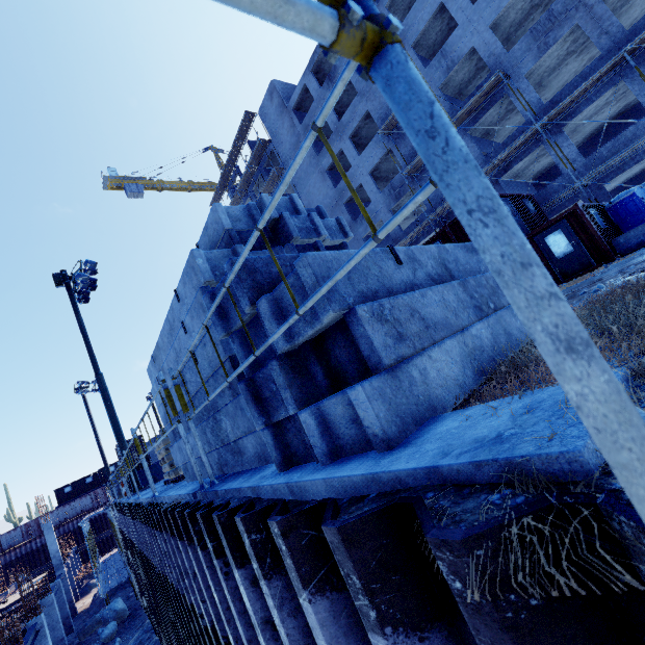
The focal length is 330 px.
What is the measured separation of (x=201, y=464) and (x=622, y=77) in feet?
82.0

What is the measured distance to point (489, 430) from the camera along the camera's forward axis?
118 cm

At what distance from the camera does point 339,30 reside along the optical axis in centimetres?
38

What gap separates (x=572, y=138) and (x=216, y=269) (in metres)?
28.7

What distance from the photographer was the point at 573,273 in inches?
527

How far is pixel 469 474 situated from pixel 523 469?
17 cm

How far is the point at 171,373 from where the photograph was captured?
12.8ft

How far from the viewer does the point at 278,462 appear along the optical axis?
7.82ft

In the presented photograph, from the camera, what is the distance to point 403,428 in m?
1.65

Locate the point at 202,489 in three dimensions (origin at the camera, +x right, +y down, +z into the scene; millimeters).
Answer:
(-1310, 1820, 3645)

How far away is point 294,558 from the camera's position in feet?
4.77

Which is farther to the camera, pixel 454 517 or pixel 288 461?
pixel 288 461

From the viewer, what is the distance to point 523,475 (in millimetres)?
869

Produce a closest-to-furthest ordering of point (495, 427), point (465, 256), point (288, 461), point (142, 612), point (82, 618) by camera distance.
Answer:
point (495, 427) → point (288, 461) → point (465, 256) → point (142, 612) → point (82, 618)

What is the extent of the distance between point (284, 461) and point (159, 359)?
390 cm

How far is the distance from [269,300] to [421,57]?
32164mm

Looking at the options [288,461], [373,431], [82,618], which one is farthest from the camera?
[82,618]

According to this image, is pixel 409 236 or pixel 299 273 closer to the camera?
pixel 299 273

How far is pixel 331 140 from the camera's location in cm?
3163

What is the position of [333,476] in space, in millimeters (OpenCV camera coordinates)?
(52, 735, 1582)

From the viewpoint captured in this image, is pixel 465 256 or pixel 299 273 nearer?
pixel 299 273

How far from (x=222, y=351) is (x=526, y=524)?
299 centimetres

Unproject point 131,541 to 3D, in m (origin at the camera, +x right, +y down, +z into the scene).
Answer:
(-6.76, 7.75, 11.86)
